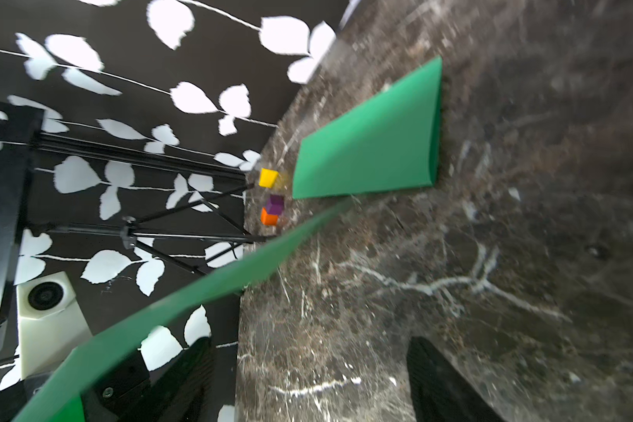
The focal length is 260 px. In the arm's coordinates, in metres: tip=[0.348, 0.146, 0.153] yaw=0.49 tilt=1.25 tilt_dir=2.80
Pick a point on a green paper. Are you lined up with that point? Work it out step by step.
Green paper: pixel (373, 151)
Spot straight below the gripper: (525, 324)
Error right in the image ≈ -0.111 m
Error up in the image ≈ 0.155 m
Image right, in the arm's axes = (cos(yaw), sin(yaw)) = (cos(0.49), sin(0.49)) = (0.882, 0.471)
Image up, in the arm's axes = (-sin(yaw), cos(yaw)) = (-0.471, 0.882)
Move = error right × image right + error up × image up = -0.111 × (0.882, 0.471) + 0.155 × (-0.471, 0.882) = (-0.171, 0.084) m
Goal = tip + move = (0.348, 0.146) + (-0.171, 0.084) = (0.177, 0.230) m
Length of the move = √((-0.171)² + 0.084²) = 0.191 m
Lined up (within 0.02 m)? 0.191 ≥ 0.02, so no
